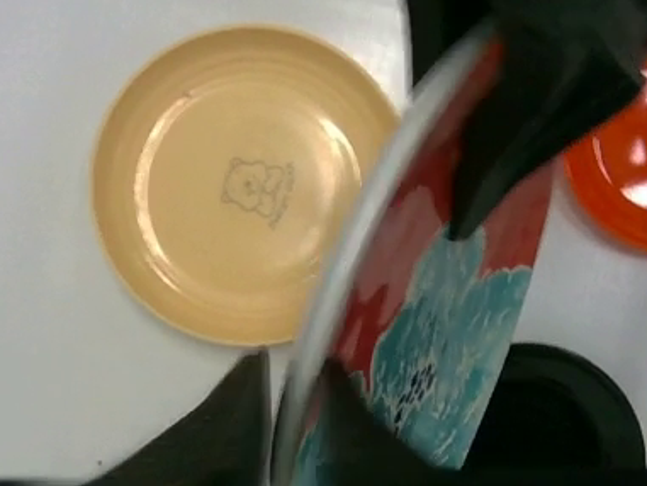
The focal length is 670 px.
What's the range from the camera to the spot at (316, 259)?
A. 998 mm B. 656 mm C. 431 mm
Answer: C. 431 mm
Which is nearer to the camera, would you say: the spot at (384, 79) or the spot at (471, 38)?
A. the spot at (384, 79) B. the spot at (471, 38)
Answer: B. the spot at (471, 38)
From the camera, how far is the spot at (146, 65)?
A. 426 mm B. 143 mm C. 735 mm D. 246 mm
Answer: A. 426 mm
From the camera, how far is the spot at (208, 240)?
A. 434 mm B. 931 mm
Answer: A. 434 mm
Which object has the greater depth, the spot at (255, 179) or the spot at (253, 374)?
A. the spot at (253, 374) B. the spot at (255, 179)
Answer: B. the spot at (255, 179)
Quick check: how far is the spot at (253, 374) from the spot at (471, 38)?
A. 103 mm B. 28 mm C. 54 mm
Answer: A. 103 mm
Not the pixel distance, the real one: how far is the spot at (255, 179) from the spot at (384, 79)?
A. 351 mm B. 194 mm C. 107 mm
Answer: C. 107 mm
